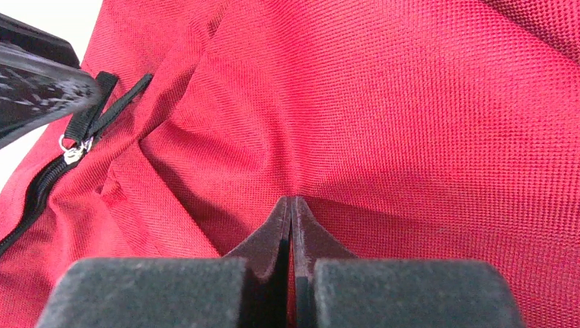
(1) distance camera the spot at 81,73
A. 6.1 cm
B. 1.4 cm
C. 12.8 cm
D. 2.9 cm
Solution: C.
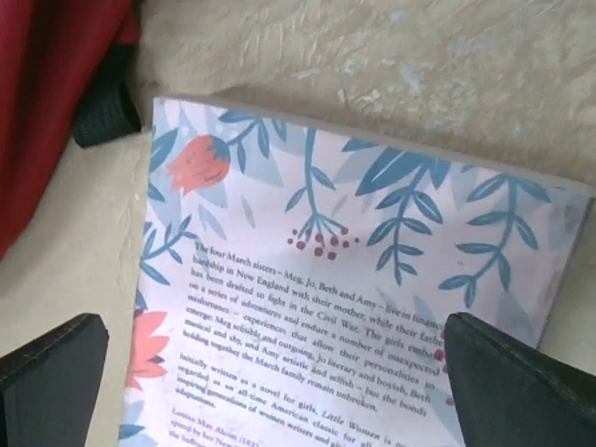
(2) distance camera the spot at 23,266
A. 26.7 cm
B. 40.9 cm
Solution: A.
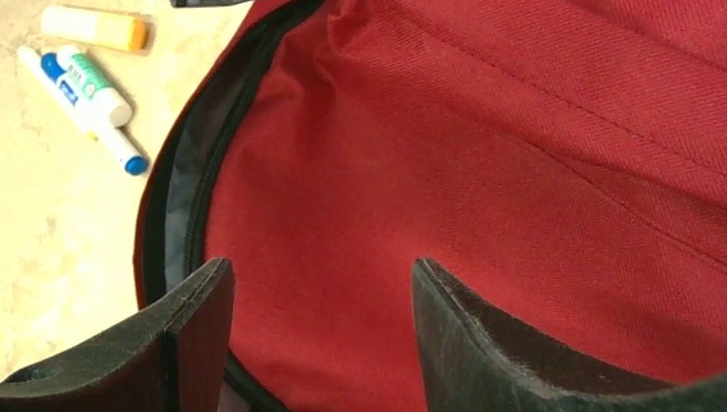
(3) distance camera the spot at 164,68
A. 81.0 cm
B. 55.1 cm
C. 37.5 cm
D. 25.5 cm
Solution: C.
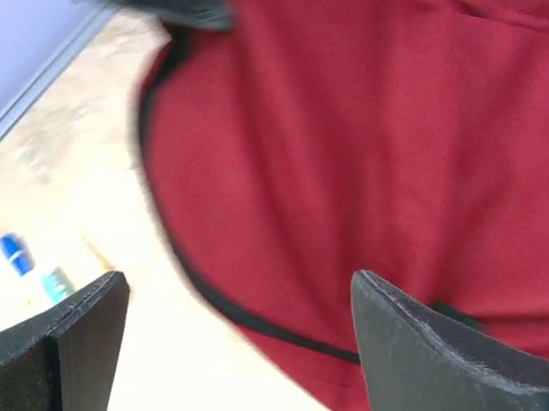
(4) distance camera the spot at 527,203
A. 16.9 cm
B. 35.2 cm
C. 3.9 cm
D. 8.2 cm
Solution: B.
